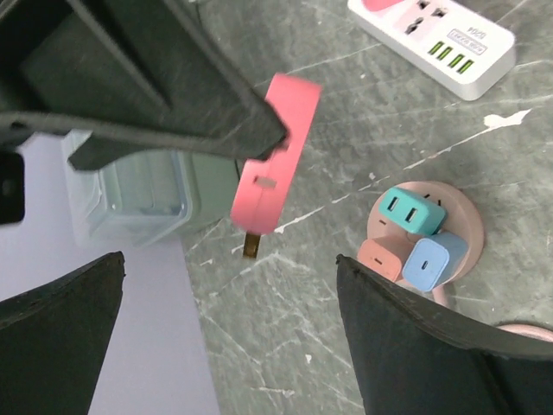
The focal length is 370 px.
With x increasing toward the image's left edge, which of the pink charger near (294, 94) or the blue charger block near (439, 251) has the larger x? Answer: The pink charger
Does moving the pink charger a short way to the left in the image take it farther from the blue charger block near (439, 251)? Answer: Yes
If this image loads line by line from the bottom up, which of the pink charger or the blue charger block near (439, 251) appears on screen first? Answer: The blue charger block
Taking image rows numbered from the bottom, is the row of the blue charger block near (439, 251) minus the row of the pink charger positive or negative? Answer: Negative
